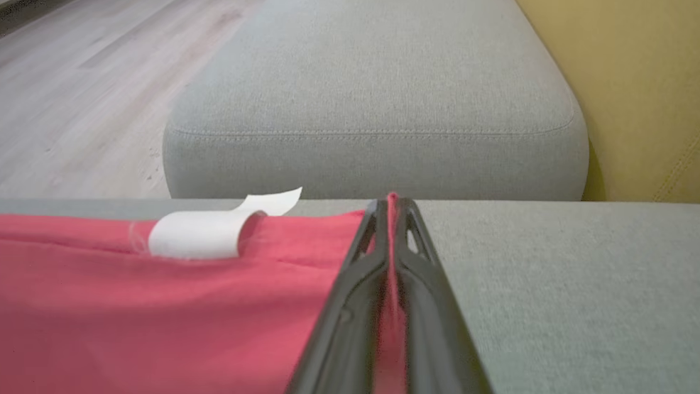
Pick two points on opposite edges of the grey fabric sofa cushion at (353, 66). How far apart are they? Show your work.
Physical size: about 49.6 cm
Edges: (206, 66), (556, 68)
Size in pixels = sqrt((556 - 206)^2 + (68 - 66)^2) = 350 px
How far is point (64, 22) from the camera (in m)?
1.781
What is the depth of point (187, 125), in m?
0.428
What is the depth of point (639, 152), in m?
0.394
